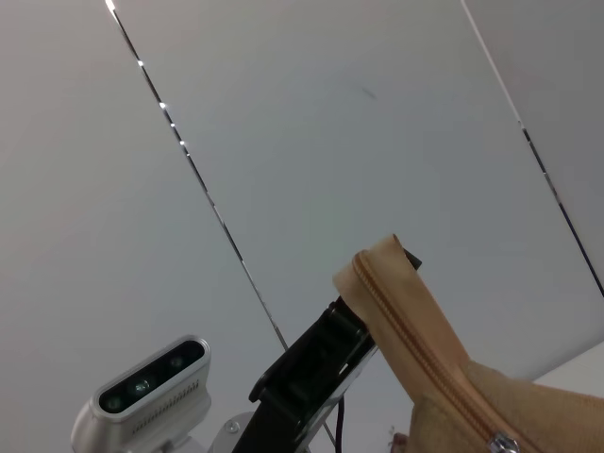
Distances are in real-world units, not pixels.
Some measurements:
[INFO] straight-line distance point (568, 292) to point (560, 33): 32 cm
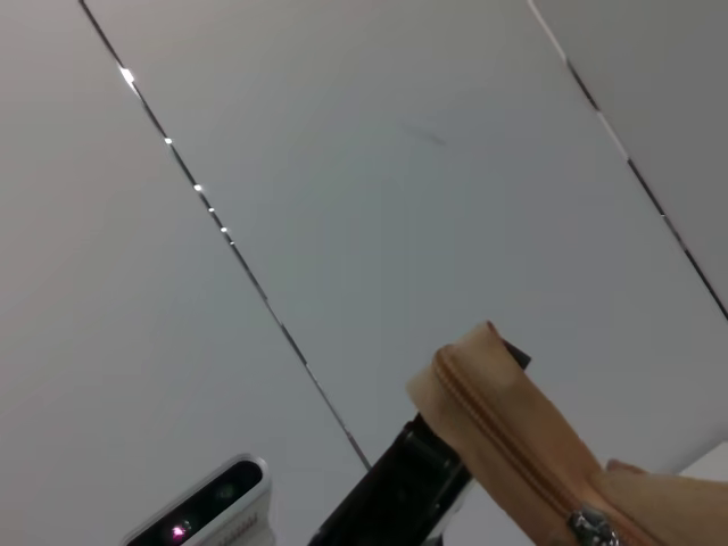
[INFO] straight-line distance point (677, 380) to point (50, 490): 63 cm
